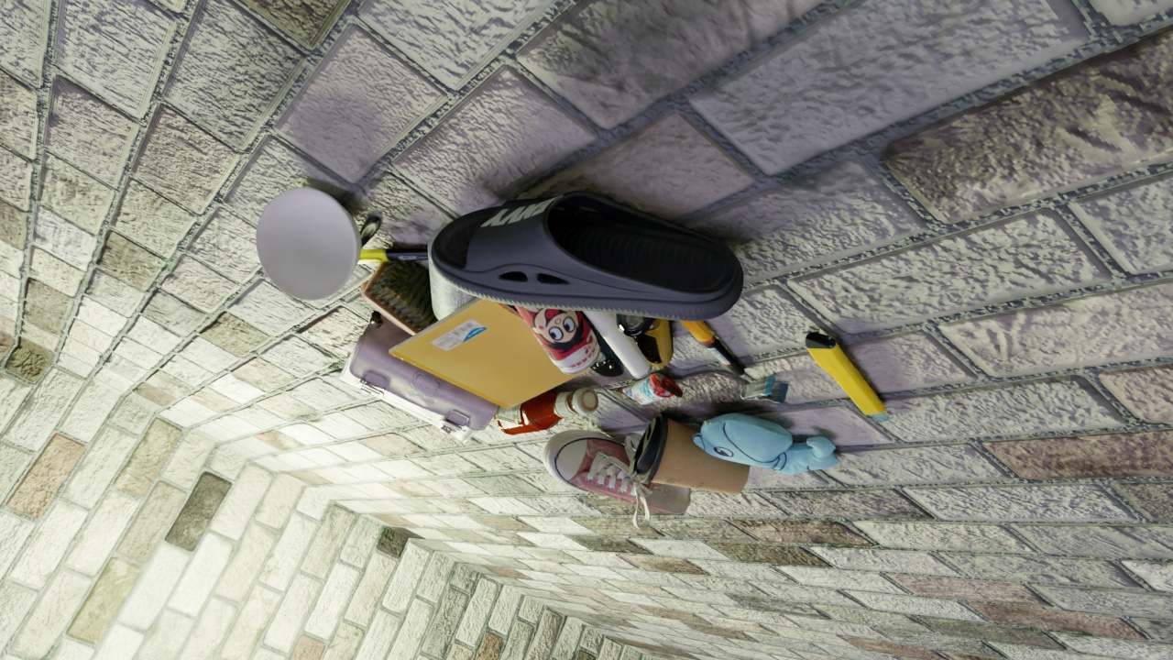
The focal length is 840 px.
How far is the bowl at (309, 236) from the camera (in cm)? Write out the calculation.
Edges: (309, 187), (309, 300)
True span across the view ~ 12.2 cm
Span in pixels = 300 - 187 = 113 px
Distance = focal length * true span / span in pixels = 840 * 12.2 / 113 = 90.7 cm
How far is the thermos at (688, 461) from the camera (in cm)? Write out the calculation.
Edges: (639, 440), (741, 491)
True span across the view ~ 14.6 cm
Span in pixels = sqrt((741 - 639)**2 + (491 - 440)**2) = 114 px
Distance = focal length * true span / span in pixels = 840 * 14.6 / 114 = 107.6 cm
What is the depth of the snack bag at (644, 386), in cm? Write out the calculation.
Edges: (617, 392), (674, 380)
True span across the view ~ 6.9 cm
Span in pixels = sqrt((674 - 617)**2 + (392 - 380)**2) = 58 px
Distance = focal length * true span / span in pixels = 840 * 6.9 / 58 = 99.9 cm
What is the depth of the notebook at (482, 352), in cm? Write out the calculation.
Edges: (390, 351), (575, 375)
True span across the view ~ 21.4 cm
Span in pixels = sqrt((575 - 390)**2 + (375 - 351)**2) = 187 px
Distance = focal length * true span / span in pixels = 840 * 21.4 / 187 = 96.1 cm
